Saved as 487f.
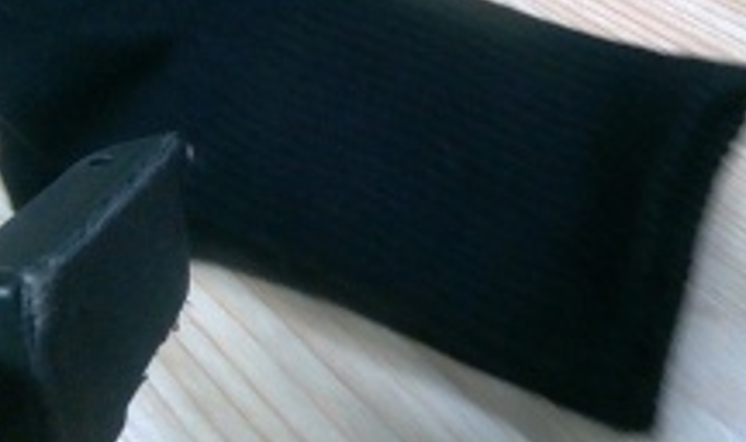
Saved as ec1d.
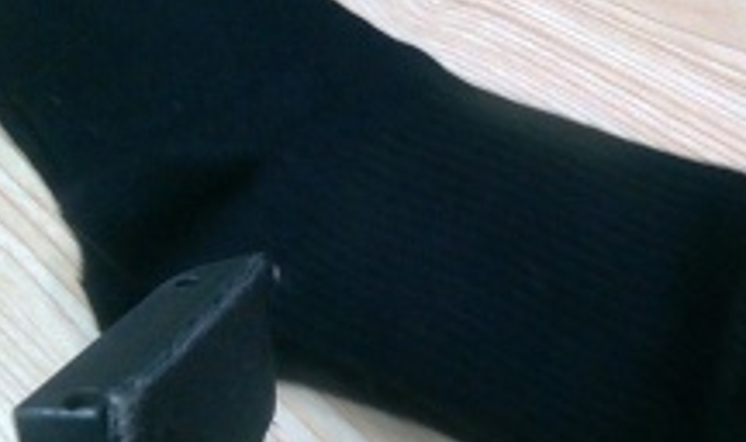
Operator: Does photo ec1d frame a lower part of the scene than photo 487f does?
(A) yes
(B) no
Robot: B
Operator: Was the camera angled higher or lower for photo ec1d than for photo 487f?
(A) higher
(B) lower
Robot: A
